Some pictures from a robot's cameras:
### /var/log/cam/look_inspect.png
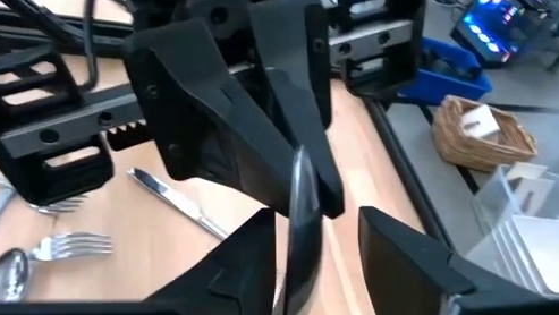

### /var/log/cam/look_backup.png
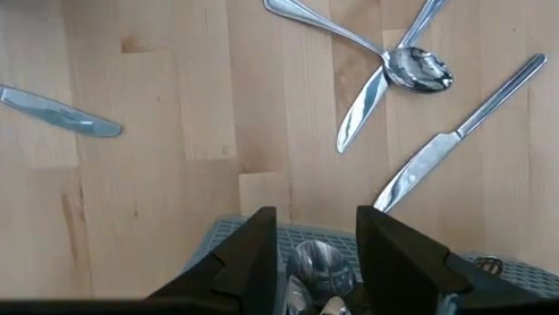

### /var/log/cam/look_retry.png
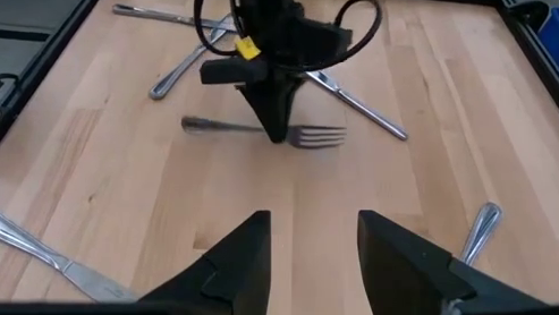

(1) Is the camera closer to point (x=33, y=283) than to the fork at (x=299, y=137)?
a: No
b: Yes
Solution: b
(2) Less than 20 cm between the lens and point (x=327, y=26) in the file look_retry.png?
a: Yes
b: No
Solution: b
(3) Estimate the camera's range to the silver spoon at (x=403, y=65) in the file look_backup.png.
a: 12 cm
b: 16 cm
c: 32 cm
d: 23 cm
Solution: c
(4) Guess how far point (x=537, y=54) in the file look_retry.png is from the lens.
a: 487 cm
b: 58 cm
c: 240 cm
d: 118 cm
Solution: b
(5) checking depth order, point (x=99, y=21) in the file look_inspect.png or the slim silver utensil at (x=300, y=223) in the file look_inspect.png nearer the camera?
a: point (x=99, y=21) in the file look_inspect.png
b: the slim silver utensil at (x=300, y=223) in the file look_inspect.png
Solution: b
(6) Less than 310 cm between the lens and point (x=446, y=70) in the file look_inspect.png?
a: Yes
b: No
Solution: a
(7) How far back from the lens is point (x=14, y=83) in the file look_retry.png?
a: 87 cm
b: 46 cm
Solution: b
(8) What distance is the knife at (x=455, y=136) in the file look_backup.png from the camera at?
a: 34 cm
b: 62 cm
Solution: a
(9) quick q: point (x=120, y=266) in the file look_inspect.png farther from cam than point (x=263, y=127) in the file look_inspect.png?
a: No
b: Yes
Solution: b
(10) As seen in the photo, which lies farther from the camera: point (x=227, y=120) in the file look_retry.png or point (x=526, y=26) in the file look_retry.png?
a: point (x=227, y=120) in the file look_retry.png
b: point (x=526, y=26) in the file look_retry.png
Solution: b
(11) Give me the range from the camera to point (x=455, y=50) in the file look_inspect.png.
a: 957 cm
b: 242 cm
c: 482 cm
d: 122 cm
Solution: b
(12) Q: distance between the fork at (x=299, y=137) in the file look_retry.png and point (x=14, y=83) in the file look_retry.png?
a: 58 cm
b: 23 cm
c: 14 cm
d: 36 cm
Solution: d
